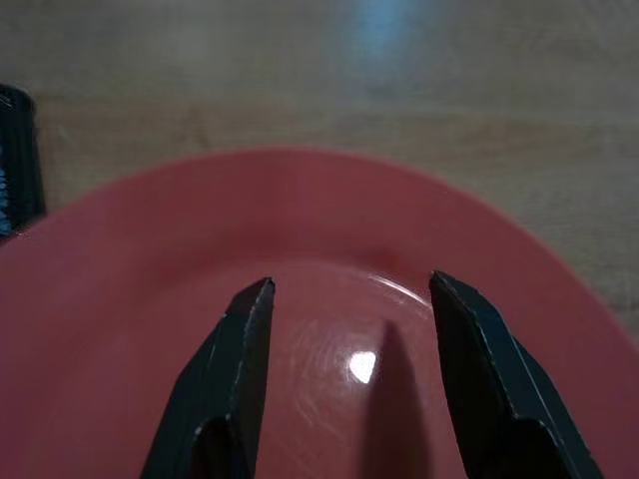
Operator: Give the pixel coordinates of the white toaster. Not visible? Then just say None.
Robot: None
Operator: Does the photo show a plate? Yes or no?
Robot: Yes.
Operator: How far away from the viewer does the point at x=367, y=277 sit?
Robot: The depth of the point at x=367, y=277 is 0.134m.
